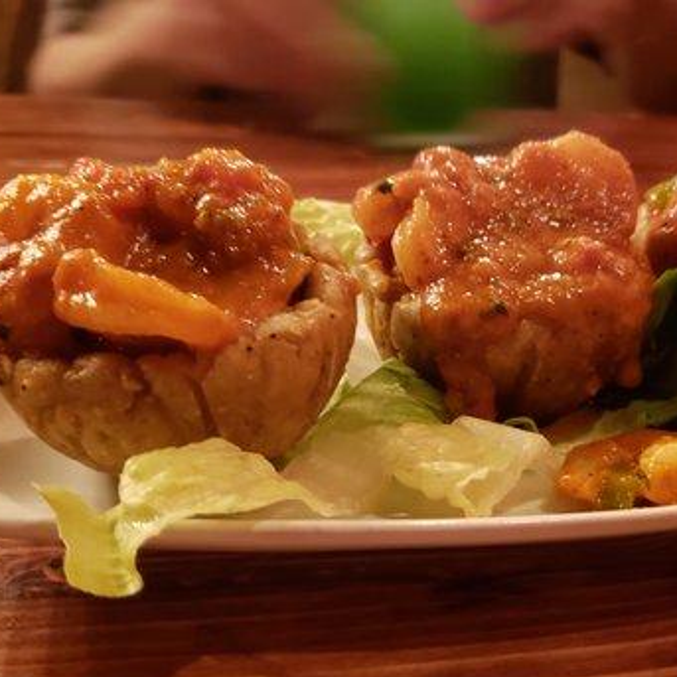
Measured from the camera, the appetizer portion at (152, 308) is twenty-eight centimetres away.
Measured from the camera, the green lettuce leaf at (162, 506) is twenty-seven centimetres away.
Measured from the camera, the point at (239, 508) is twenty-eight centimetres away.
